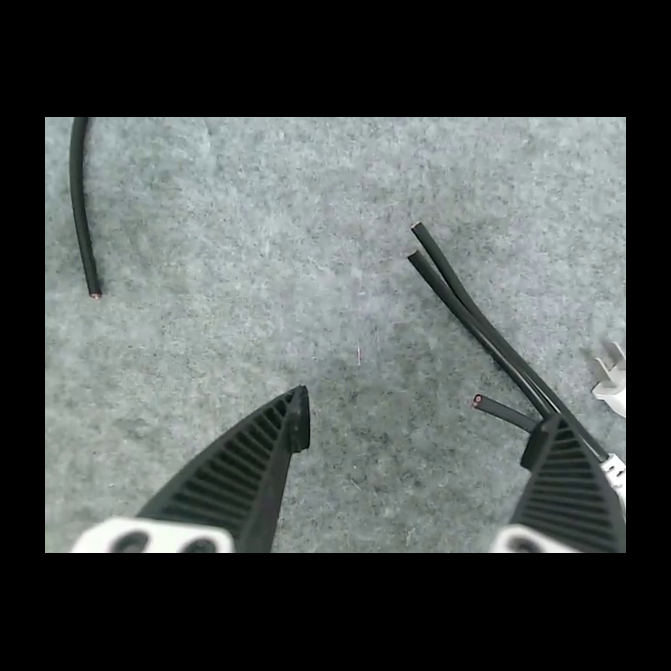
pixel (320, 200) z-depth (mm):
170
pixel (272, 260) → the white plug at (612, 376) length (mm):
151
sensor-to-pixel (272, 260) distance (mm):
163
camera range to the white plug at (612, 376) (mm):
175
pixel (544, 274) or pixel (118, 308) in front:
pixel (118, 308)
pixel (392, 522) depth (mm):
154
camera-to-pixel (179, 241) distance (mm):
160
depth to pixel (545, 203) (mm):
184
